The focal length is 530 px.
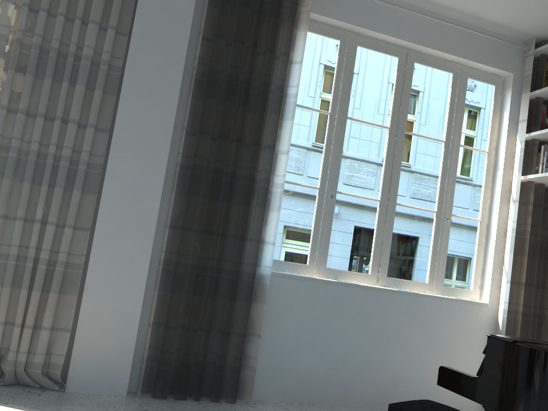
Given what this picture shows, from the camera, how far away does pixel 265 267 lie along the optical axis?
12.5 feet

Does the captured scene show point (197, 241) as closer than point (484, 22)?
Yes

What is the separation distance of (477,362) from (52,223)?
343 cm

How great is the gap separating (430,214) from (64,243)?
284 cm

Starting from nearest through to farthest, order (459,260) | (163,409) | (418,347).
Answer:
(163,409) < (418,347) < (459,260)

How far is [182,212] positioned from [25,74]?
1.34m

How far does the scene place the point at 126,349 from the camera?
342 cm

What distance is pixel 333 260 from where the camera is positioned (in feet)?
13.5

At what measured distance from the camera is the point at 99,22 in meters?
3.52

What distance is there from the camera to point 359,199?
4218mm

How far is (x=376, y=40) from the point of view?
4363 millimetres

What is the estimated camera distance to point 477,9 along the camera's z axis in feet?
14.0

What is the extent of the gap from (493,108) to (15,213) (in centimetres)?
389

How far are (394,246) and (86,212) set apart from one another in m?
2.37

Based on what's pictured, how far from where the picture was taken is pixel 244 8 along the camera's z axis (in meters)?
3.77

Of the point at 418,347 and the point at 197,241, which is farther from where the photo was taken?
the point at 418,347

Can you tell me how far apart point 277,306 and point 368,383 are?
37.3 inches

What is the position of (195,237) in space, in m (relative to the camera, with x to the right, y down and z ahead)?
(-0.55, 0.22, 3.70)

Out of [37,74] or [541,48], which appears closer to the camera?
[37,74]

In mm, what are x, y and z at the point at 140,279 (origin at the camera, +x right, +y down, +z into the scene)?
(-875, 483, 3466)

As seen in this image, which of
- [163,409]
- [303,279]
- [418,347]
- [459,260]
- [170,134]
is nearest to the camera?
[163,409]

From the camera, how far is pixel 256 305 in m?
3.79

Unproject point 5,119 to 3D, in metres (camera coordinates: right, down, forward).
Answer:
(-1.69, -0.54, 3.35)
